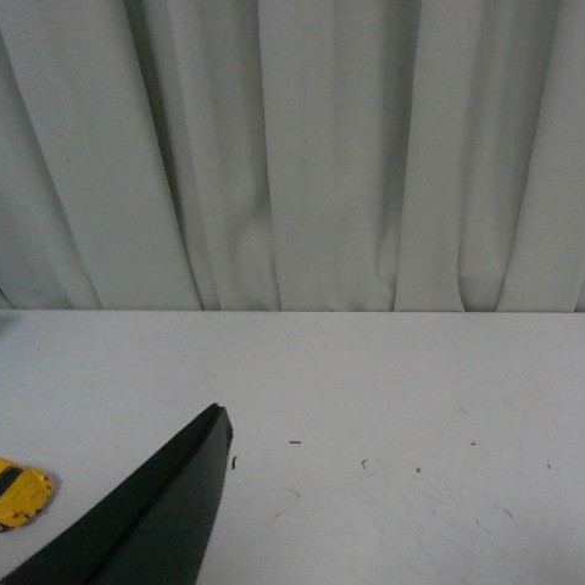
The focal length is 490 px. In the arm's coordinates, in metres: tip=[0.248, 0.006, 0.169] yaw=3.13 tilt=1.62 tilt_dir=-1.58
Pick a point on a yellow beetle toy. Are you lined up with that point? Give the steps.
Yellow beetle toy: pixel (9, 491)
Spot straight below the gripper: below the image
Offset right in the image ~ -0.264 m
Offset up in the image ~ 0.161 m
Image right, in the arm's axes = (cos(yaw), sin(yaw)) = (cos(3.13), sin(3.13)) = (-1.000, 0.012)
Image up, in the arm's axes = (-sin(yaw), cos(yaw)) = (-0.012, -1.000)
Move = offset right * image right + offset up * image up = -0.264 * (-1.000, 0.012) + 0.161 * (-0.012, -1.000) = (0.262, -0.164) m
Goal = tip + move = (0.248, 0.006) + (0.262, -0.164) = (0.510, -0.158) m
Distance to move = sqrt(0.262**2 + (-0.164)**2) = 0.309 m
Lined up (within 0.02 m)? 0.309 >= 0.02, so no
